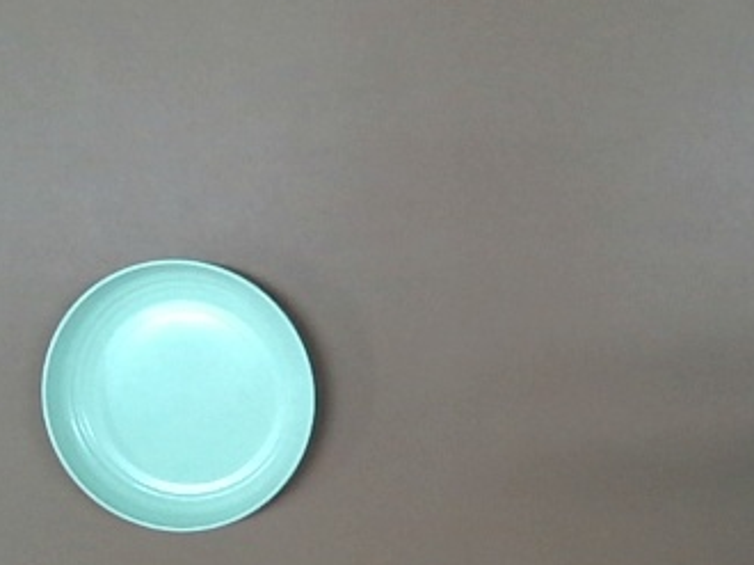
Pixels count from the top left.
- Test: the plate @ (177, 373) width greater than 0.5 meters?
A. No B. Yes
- A. No
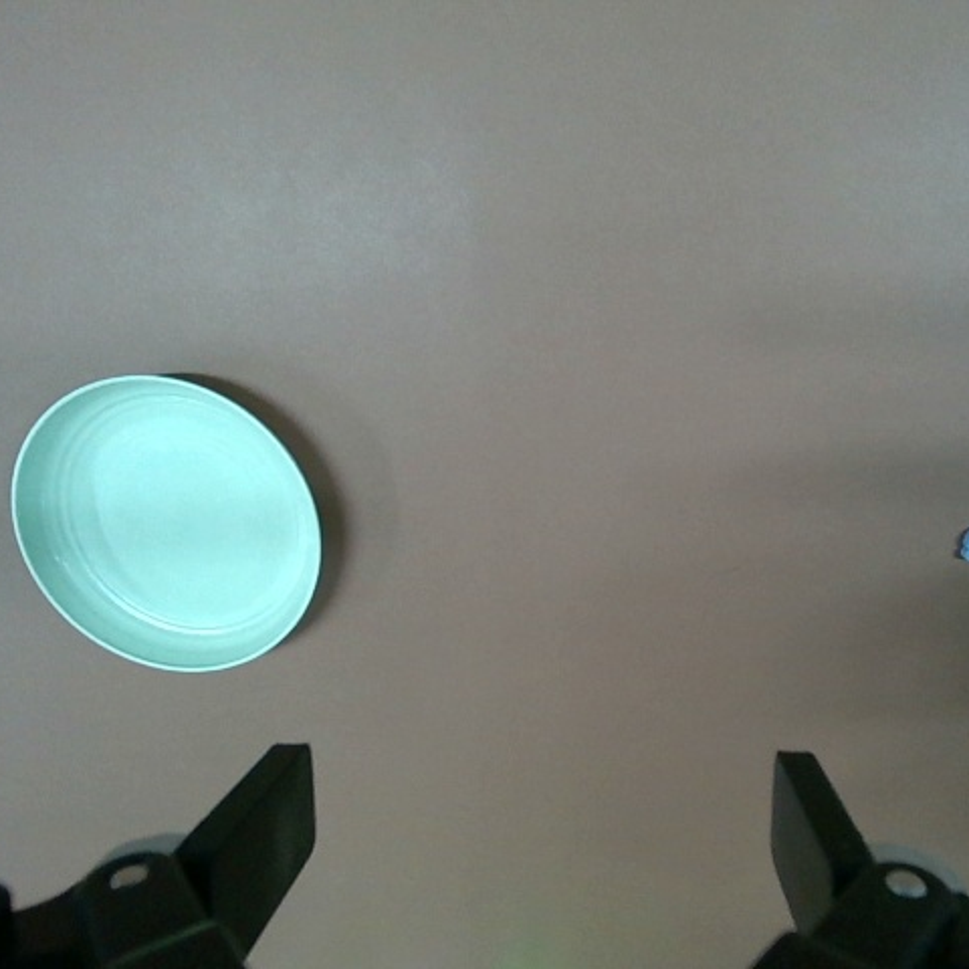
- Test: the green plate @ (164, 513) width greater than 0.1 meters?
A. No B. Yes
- B. Yes
